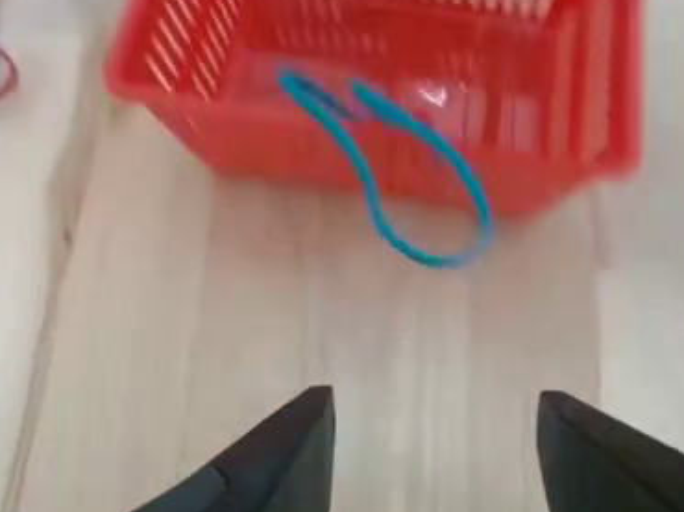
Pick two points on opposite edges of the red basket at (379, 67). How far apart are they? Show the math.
Physical size ≈ 14.6 cm
Edges: (115, 95), (638, 95)
Size in the image = 638 − 115 = 523 px
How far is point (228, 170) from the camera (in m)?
0.212
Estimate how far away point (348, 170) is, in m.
0.191
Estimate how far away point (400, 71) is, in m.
0.231
